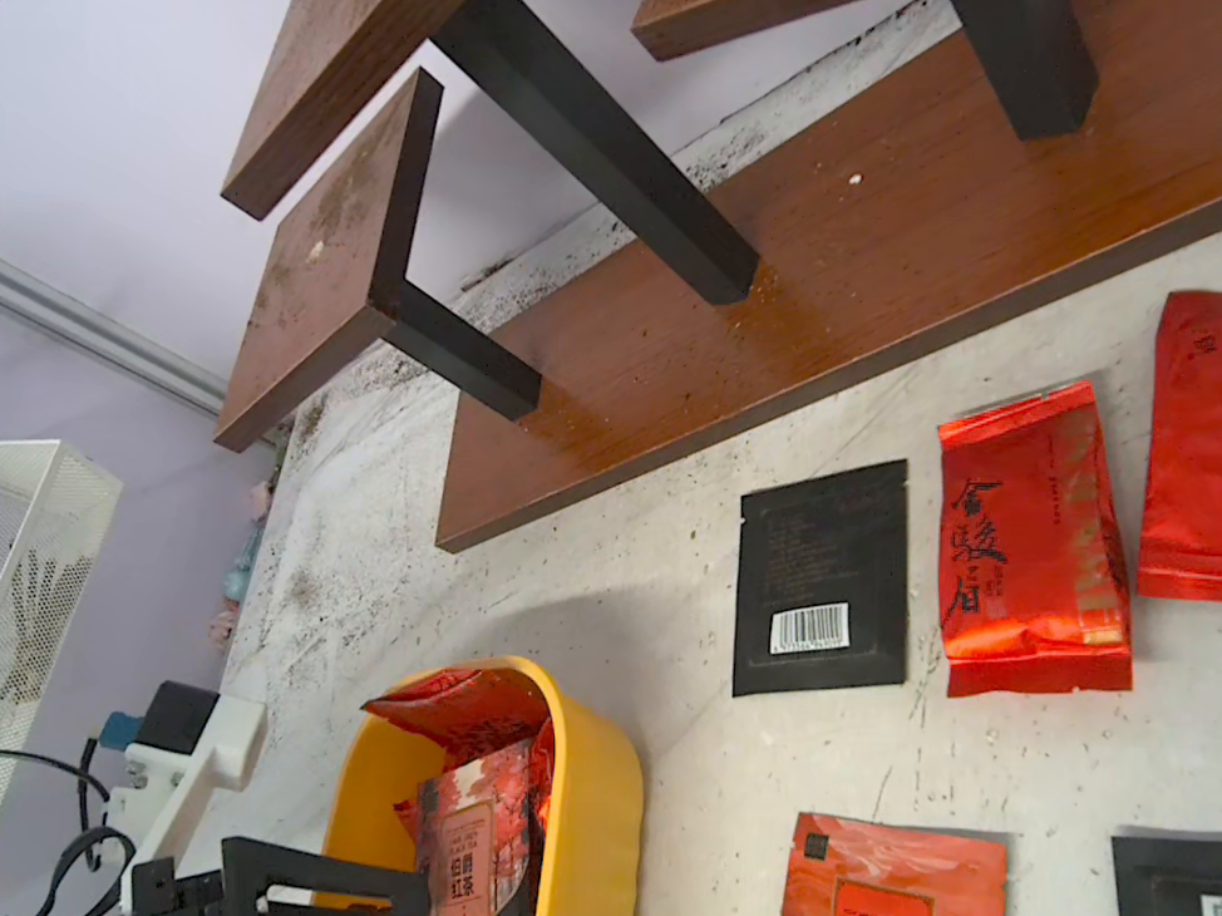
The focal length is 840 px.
<question>After spinning the image a half circle, would the red foil tea bag at column 1038, row 612 lie left or right of centre?</question>
<answer>left</answer>
<question>Should a person facing the camera turn left to look at the red foil tea bag at column 1038, row 612?</question>
<answer>yes</answer>
